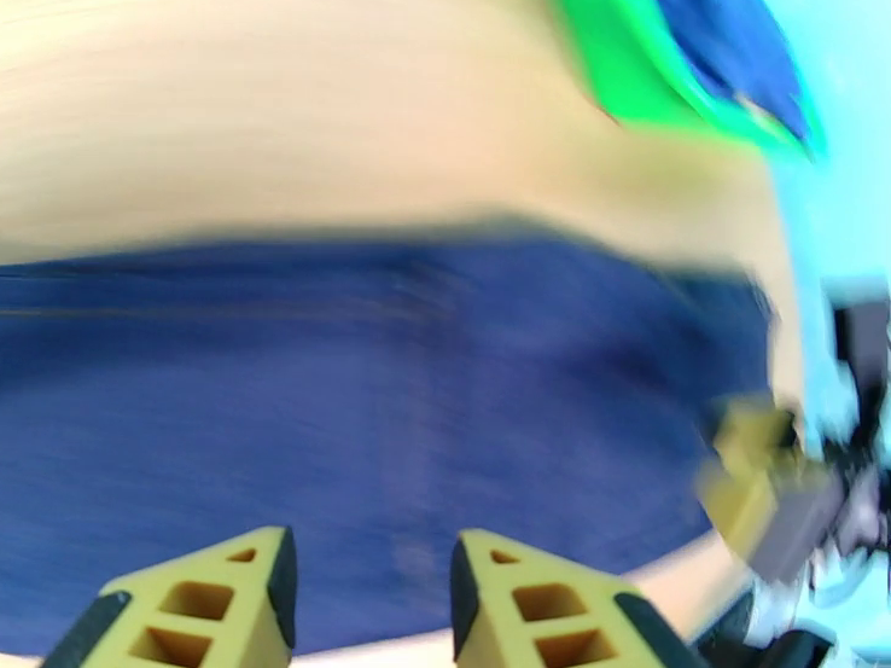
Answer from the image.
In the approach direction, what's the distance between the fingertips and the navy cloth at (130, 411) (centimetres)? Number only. 9.5
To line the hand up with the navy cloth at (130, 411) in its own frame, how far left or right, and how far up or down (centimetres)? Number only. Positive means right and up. -10.8, -4.5
